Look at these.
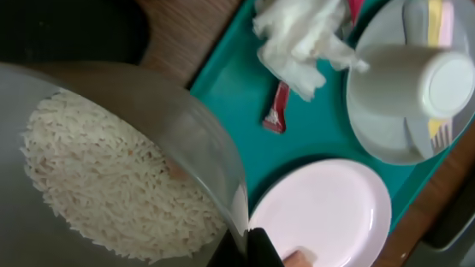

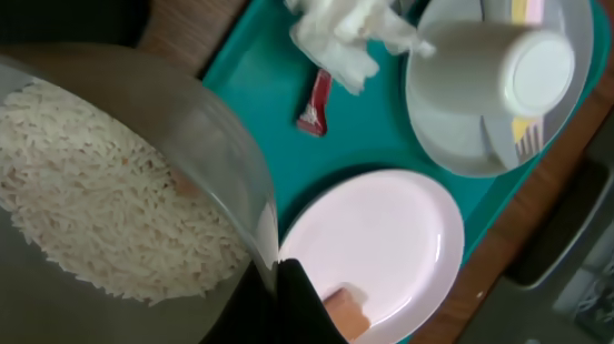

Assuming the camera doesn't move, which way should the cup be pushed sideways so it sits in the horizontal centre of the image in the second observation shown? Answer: left
